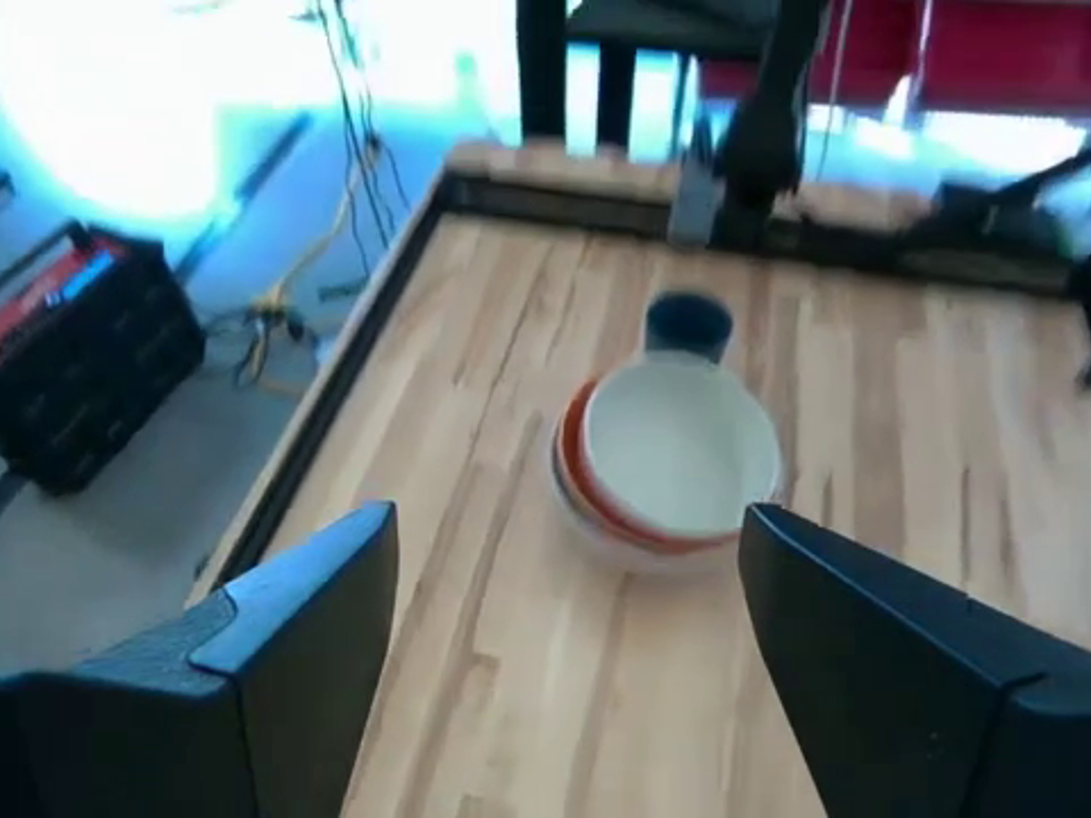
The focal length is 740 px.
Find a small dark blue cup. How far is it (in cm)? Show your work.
Location: (689, 321)
Opposite edges: (645, 317), (730, 331)
Size in the image = sqrt((730 - 645)**2 + (331 - 317)**2) = 86 px
Actual size ~ 7.2 cm
Depth = focal length * actual size / size in the image = 740 * 7.2 / 86 = 62.0 cm
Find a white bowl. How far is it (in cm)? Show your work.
Location: (680, 439)
Opposite edges: (585, 446), (778, 446)
Size in the image = 778 - 585 = 193 px
Actual size ~ 14.8 cm
Depth = focal length * actual size / size in the image = 740 * 14.8 / 193 = 56.7 cm
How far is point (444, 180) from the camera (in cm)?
96.3
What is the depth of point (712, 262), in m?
0.860
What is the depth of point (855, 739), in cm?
7.7
